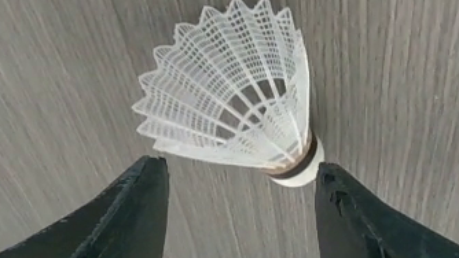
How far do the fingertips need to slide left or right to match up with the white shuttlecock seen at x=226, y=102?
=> Roughly 0.6 centimeters left.
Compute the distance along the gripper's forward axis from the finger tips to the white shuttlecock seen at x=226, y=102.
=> Still 5.1 centimeters.
